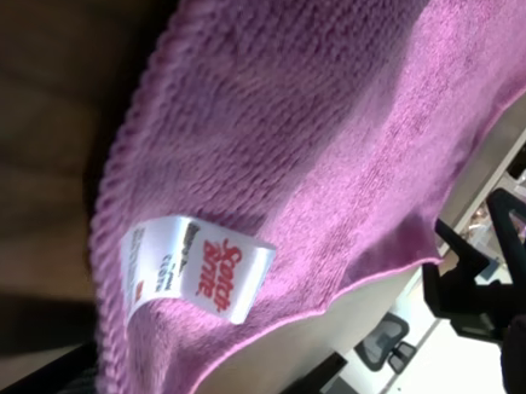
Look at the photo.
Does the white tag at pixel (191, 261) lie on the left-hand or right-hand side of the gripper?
left
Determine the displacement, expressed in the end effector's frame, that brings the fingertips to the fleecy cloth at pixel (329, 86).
right: 0.003 m, up: 0.057 m, forward: 0.014 m
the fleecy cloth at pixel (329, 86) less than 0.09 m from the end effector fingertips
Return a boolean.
true
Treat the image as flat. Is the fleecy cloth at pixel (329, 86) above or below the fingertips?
above
